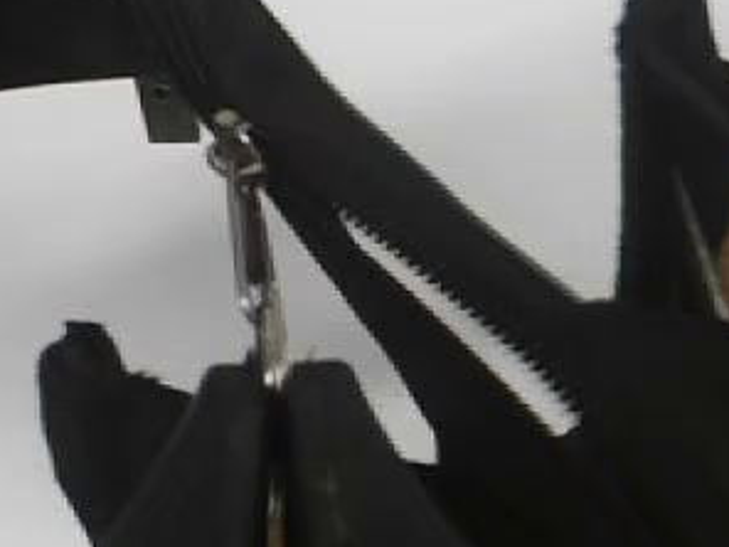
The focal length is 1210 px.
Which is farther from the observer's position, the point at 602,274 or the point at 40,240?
the point at 40,240

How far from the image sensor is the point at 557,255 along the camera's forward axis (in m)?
0.348

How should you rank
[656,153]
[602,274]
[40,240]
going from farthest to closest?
[40,240] → [602,274] → [656,153]

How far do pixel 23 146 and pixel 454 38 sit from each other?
157mm

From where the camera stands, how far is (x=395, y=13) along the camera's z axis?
0.413 m

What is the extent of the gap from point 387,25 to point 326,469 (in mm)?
331

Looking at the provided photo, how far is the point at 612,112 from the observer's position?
36.9 cm

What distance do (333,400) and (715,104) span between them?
0.079 m

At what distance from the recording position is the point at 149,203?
0.394 meters

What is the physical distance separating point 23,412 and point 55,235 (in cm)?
6.4

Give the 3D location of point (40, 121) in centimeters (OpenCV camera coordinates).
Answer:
(-11.7, -5.5, 42.8)

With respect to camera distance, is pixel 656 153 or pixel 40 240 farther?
pixel 40 240

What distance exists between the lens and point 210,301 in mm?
367

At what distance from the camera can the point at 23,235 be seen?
402 millimetres

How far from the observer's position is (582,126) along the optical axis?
14.51 inches

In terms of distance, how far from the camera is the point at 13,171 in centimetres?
41.9

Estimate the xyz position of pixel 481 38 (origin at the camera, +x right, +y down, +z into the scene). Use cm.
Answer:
(3.8, -7.8, 39.8)
